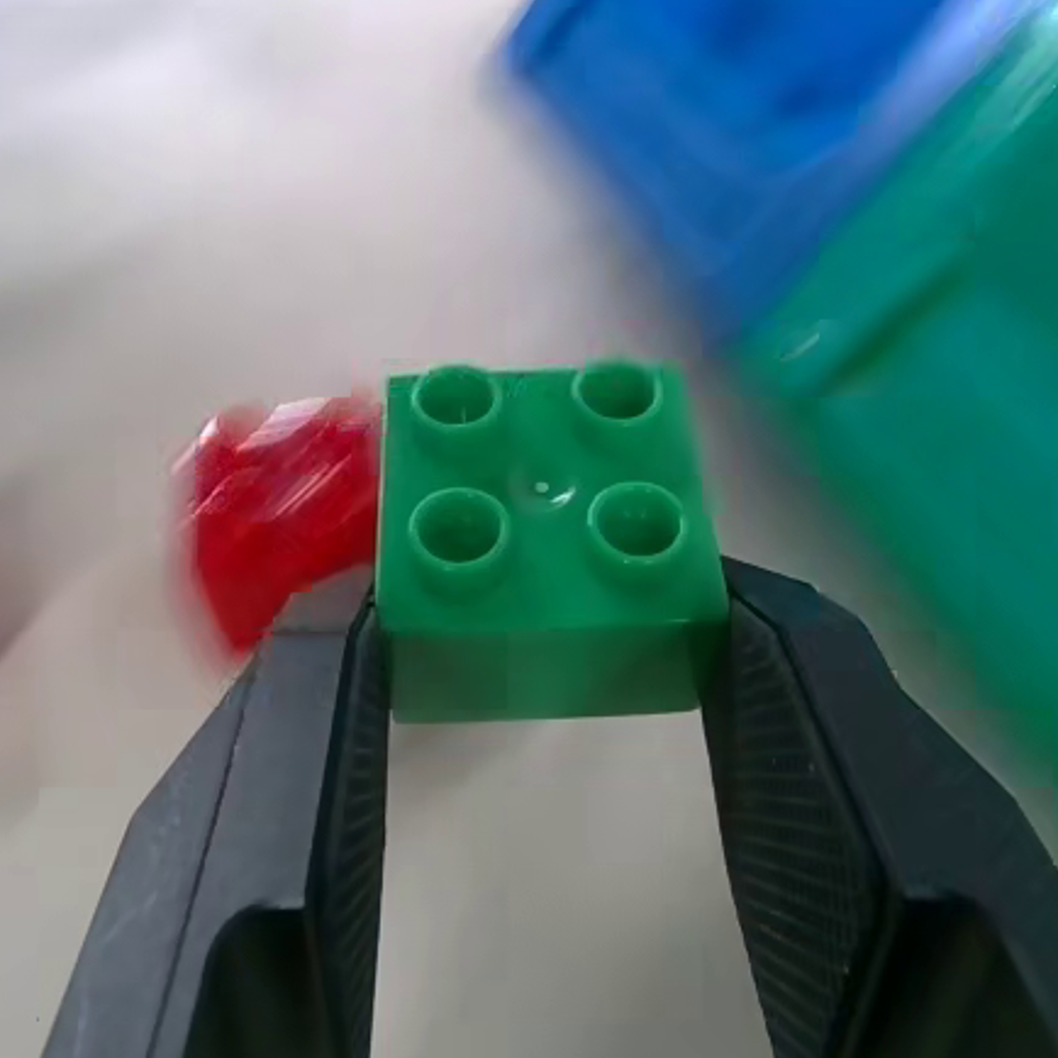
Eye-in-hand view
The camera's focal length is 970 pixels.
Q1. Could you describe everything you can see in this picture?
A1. Two dark gripper fingers hold a green toy block with four round studs on top. Behind it is a pale, blurry surface with a shiny red object on the left. Large blue and green shapes that look like bins or boxes fill the upper right and right side.

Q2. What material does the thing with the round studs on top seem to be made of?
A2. It seems to be made of smooth, slightly shiny plastic.

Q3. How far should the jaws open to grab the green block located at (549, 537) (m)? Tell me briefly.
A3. Probably around 0.031 m.

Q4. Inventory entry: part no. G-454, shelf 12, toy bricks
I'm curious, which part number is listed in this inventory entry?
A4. The part number listed is G-454.

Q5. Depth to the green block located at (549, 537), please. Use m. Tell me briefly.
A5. That's 0.089 m.

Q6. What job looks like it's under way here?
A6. A gripper is holding a green toy block, apparently to pick it up or move it.

